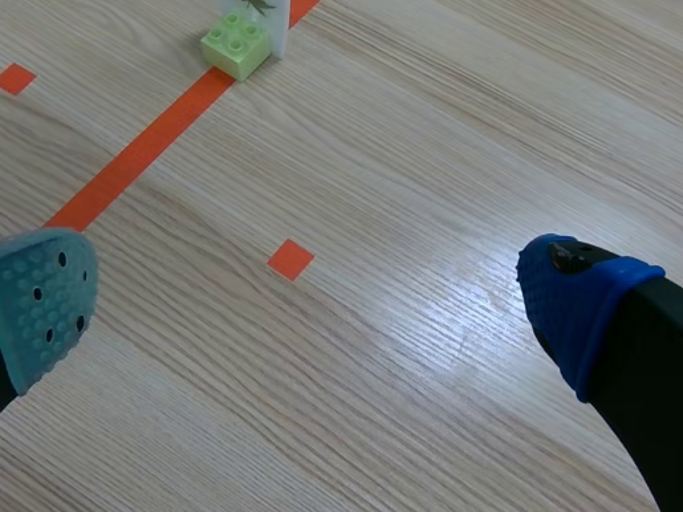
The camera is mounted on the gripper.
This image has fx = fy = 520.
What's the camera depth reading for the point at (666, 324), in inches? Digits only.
2.8

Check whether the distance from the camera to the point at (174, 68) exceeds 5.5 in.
yes

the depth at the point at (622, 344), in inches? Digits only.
3.2

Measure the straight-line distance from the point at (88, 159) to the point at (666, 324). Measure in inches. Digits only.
12.6

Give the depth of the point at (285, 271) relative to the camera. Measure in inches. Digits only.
11.7

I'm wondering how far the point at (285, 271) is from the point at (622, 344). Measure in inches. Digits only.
9.0

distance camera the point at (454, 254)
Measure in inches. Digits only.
12.2

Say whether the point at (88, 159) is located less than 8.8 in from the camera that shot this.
no

